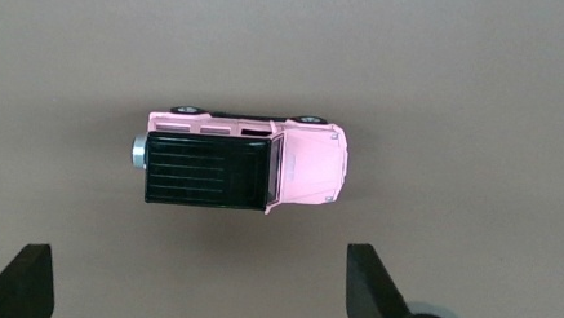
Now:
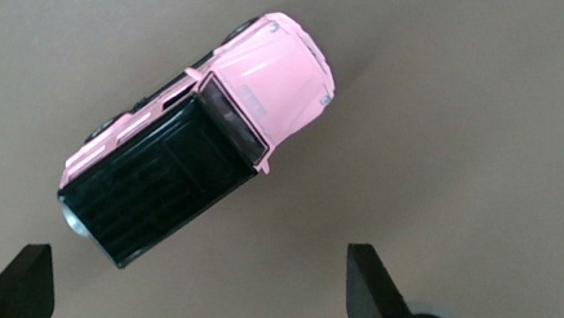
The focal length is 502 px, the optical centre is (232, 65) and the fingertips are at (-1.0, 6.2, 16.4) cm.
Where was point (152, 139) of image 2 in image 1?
[226, 146]
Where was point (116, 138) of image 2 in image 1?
[200, 127]
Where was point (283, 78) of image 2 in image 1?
[317, 168]
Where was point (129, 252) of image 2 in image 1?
[159, 197]
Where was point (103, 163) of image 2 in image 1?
[187, 136]
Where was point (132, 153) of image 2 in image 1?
[210, 144]
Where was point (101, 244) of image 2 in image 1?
[147, 180]
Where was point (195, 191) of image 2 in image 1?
[225, 193]
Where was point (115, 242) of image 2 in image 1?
[156, 186]
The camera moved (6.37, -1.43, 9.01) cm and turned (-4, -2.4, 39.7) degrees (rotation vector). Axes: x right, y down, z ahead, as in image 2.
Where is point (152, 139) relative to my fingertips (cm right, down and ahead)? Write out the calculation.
In image 1: (226, 146)
Lens distortion: small
Corrected for the turn = (226, 146) rotated by (4, 2.4, -39.7) degrees = (287, 92)
Parallax in x = 287 - 152 = 135 px
Pixels from centre = 287 - 232 = 55 px
Depth = (focal length * move right - pixels from centre * move ahead) / parallax = (502 * 6.37 - 55 * 9.01) / 135 = (3197.74 - 495.55) / 135 = 2702.19 / 135 = 20.0 cm
Right of the camera = (x - centre x) * depth / focal length = (152 - 232) * 20.0 / 502 = -3.2 cm
Down from the camera = (y - centre y) * depth / focal length = (139 - 65) * 20.0 / 502 = 2.9 cm
From the fingertips = (right, down, depth) - fingertips = (-3.2, 2.9, 20.0) - (-1.0, 6.2, 16.4) = (-2.2, -3.3, 3.6) cm
Is that point where the fingertips would close? no
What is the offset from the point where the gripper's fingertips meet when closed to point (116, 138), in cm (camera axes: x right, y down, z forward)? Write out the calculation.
In image 1: (200, 127)
Lens distortion: small
Corrected for the turn = (200, 127) rotated by (4, 2.4, -39.7) degrees = (255, 93)
Parallax in x = 255 - 116 = 139 px
Pixels from centre = 255 - 232 = 23 px
Depth = (focal length * move right - pixels from centre * move ahead) / parallax = (502 * 6.37 - 23 * 9.01) / 139 = (3197.74 - 207.23) / 139 = 2990.51 / 139 = 21.5 cm
Right of the camera = (x - centre x) * depth / focal length = (116 - 232) * 21.5 / 502 = -5.0 cm
Down from the camera = (y - centre y) * depth / focal length = (138 - 65) * 21.5 / 502 = 3.1 cm
From the fingertips = (right, down, depth) - fingertips = (-5.0, 3.1, 21.5) - (-1.0, 6.2, 16.4) = (-4.0, -3.1, 5.1) cm
Is that point where the fingertips would close? no
